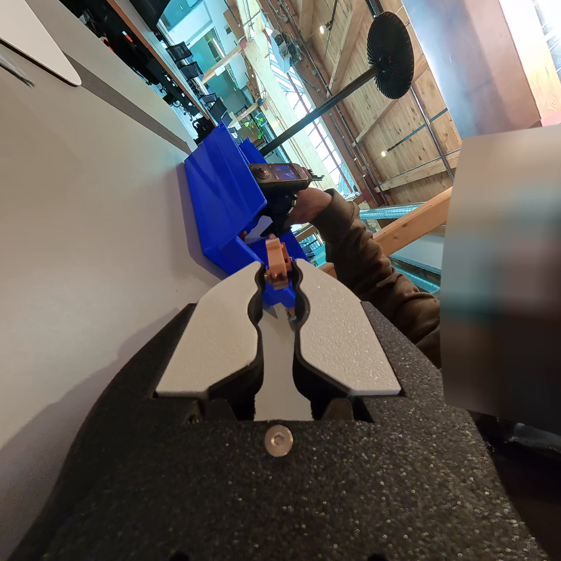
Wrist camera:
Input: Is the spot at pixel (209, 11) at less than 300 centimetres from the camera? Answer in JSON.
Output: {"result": false}
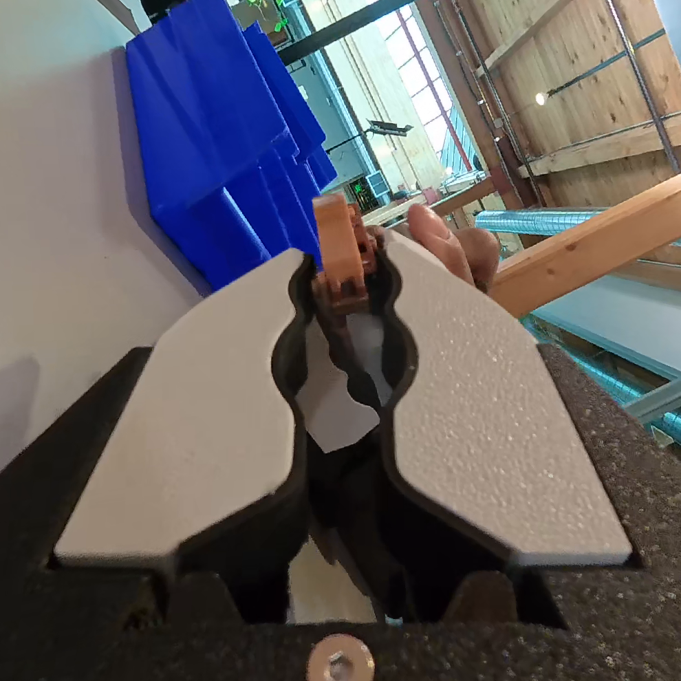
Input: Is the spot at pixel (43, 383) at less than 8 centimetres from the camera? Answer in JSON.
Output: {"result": false}
